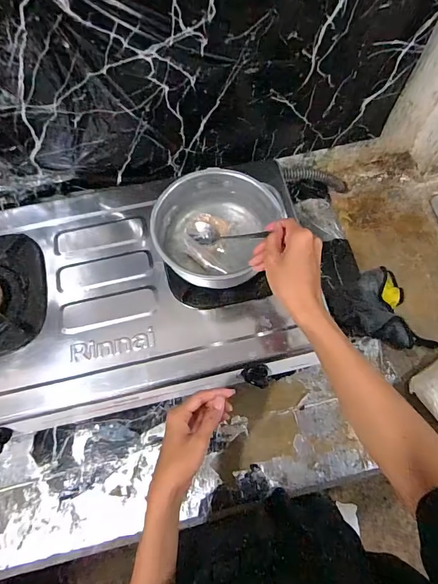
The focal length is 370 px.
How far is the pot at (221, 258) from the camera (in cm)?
59.1
